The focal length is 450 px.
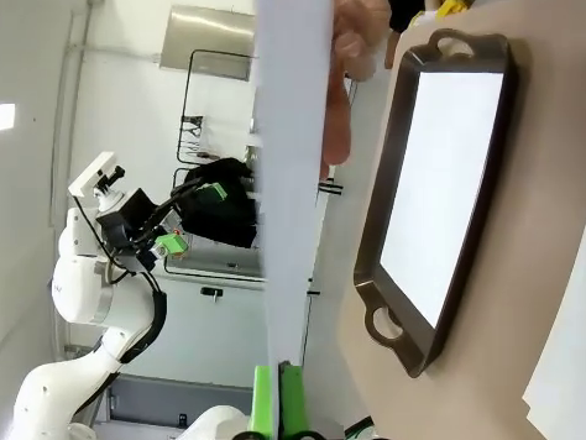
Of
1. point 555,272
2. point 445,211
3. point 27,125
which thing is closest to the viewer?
point 555,272

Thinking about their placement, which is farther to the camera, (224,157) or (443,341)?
(224,157)

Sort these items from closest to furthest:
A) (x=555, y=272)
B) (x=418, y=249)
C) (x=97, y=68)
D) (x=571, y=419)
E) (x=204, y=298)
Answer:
(x=571, y=419), (x=555, y=272), (x=418, y=249), (x=97, y=68), (x=204, y=298)

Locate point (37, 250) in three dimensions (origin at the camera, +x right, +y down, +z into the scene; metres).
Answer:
(-2.196, 0.225, 3.408)

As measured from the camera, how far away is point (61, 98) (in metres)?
3.597

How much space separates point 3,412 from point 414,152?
356.0 cm

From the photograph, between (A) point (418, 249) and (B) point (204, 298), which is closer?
(A) point (418, 249)

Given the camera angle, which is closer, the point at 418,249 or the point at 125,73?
the point at 418,249

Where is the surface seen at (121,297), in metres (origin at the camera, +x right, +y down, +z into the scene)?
(-0.262, 0.115, 0.641)

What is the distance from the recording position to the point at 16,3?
2.554 m

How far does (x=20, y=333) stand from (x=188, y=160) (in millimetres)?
2129

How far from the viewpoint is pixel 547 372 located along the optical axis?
12.08 inches

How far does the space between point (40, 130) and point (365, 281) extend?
3.543m

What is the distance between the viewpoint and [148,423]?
4.499 metres

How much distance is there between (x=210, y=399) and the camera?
445.3cm

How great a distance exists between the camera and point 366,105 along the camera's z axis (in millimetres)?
3479

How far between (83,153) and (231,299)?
2.037 metres

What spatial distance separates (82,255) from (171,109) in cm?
354.5

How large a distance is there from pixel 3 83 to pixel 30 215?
1162mm

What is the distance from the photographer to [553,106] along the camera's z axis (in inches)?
13.50

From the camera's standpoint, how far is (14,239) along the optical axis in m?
3.025

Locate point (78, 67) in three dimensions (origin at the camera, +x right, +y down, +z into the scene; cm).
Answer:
(-199.9, -148.2, 372.3)

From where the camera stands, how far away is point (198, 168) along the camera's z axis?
400.6 cm
